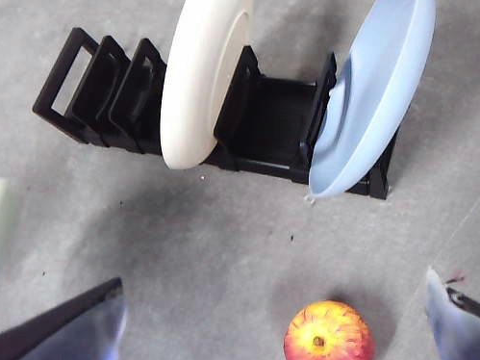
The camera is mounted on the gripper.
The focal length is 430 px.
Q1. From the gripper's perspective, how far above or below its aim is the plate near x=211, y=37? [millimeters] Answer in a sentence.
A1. In the gripper's frame, the plate near x=211, y=37 sits relative to its pointing line, up or down, at 73 millimetres up.

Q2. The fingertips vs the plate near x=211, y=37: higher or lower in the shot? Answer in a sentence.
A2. The fingertips are lower in the shot.

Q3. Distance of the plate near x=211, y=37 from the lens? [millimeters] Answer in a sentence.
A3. Looking through the camera, the plate near x=211, y=37 is about 328 millimetres away.

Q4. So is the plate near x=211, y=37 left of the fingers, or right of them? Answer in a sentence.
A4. The lateral correction needed for the plate near x=211, y=37 is to the left.

